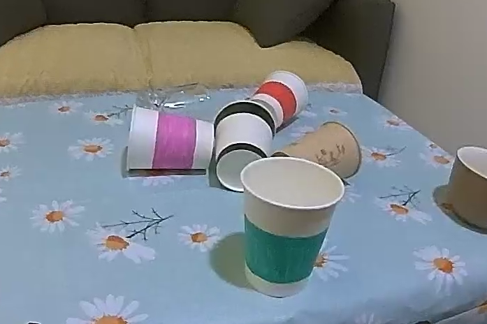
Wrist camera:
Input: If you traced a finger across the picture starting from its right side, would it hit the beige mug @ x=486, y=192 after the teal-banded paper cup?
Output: no
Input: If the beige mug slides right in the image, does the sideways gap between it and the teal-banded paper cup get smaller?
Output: no
